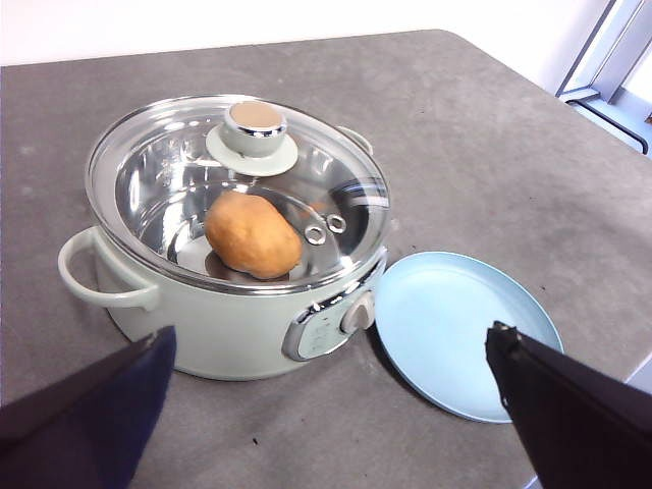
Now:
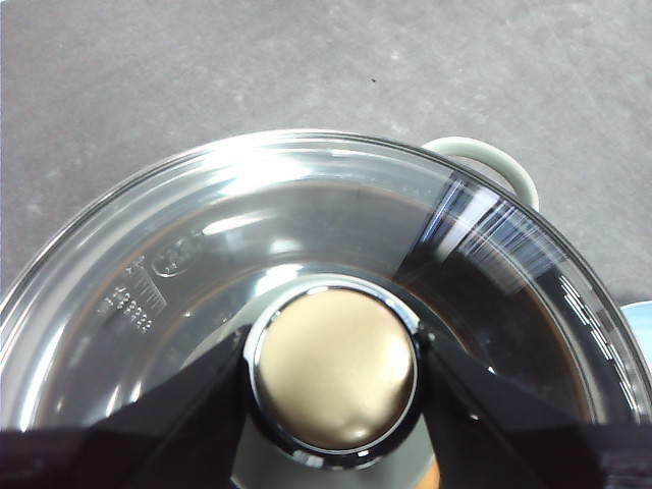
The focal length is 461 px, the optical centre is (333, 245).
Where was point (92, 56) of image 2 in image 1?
[152, 89]
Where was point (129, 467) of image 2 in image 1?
on the gripper
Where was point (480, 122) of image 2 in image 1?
[381, 167]
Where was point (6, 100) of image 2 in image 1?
[94, 98]
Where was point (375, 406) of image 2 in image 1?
[267, 118]
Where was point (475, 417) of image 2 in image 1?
on the gripper
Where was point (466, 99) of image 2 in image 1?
[375, 155]
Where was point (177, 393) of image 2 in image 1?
on the gripper
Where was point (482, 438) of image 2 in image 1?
on the gripper
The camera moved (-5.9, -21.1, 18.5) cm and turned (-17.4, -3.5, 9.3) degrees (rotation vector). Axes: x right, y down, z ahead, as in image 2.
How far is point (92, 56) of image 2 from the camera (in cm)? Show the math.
Match in image 1: (152, 89)
Lens distortion: small
Without the rotation = (152, 89) rotated by (17.4, 3.5, -9.3) degrees = (121, -47)
Parallax in y = -47 - 56 = -103 px
Pixels from centre = -47 - 245 = -292 px
Depth = (focal length * move down - pixels from centre * move ahead) / parallax = (461 * (-21.1) - (-292) * 18.5) / (-103) = (-9727.1 - (-5402)) / (-103) = -4325.1 / (-103) = 42.0 cm
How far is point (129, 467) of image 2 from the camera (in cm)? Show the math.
Match in image 1: it moves with the camera, so can't triangulate
Estimated depth ≈ 7.1 cm
